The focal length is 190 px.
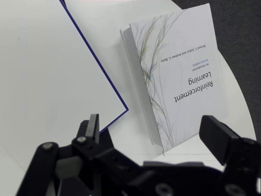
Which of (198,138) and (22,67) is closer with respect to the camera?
(22,67)

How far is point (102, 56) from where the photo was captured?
320 millimetres

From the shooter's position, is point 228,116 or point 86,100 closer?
point 86,100

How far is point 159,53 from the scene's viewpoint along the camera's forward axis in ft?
1.081

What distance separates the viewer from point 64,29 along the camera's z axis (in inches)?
10.93

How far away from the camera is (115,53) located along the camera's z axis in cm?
33.2

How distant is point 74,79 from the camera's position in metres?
0.294

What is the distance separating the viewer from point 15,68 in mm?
248

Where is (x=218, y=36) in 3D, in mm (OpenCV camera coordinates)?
(660, -463, 1481)

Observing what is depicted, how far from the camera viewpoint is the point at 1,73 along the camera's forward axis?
240mm

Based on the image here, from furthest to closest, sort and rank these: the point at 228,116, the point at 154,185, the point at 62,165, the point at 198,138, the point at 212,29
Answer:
the point at 228,116, the point at 198,138, the point at 212,29, the point at 62,165, the point at 154,185

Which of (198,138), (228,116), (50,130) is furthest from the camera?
(228,116)

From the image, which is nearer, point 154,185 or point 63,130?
point 154,185

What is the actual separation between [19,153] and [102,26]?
23.9 cm

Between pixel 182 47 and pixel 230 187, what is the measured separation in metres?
0.310

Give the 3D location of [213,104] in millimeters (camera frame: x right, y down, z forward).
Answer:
(170, 14, 405)

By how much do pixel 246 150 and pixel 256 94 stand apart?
1.939 metres

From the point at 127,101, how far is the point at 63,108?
0.119m

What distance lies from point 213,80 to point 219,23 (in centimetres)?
129.9

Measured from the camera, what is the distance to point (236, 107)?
1.657 ft

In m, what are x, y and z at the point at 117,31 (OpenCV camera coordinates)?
(-0.023, -0.118, 0.330)

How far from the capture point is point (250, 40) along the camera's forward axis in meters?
1.659

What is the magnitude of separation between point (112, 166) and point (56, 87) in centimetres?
22.7
